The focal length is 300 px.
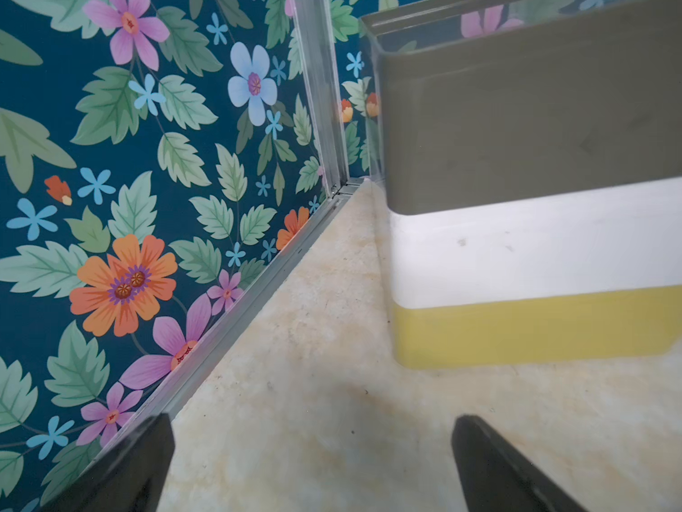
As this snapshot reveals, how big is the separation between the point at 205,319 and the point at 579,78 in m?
0.39

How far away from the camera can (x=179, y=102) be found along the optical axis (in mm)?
300

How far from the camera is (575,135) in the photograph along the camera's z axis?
13.8cm

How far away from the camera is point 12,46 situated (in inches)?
7.72

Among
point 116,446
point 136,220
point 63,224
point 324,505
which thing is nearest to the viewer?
point 116,446

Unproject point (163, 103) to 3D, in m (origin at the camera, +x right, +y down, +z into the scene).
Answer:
(-0.177, -0.142, 0.287)

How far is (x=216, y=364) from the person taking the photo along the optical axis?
11.97 inches

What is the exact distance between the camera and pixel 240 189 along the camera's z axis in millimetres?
385

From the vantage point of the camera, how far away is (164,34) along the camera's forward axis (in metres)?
0.28

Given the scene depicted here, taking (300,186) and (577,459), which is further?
(300,186)

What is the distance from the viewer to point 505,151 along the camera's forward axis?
142 mm

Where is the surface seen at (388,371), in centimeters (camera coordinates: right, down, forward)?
(3.9, 9.4, 26.6)

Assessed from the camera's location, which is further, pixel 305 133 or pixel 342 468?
pixel 305 133

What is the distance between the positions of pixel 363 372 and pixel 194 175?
26.7cm

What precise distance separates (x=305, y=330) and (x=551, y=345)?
0.21m

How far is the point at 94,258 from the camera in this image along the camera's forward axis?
0.863 feet

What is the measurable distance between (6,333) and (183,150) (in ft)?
0.70

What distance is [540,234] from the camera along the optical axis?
16.9cm

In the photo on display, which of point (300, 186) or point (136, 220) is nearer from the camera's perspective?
point (136, 220)

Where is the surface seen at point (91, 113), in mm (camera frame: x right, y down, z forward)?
(-214, -114, 241)

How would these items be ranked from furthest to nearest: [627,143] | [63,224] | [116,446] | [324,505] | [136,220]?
[136,220] > [63,224] > [324,505] > [627,143] > [116,446]

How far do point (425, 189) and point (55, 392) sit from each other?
1.147 ft

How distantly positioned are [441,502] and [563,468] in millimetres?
81
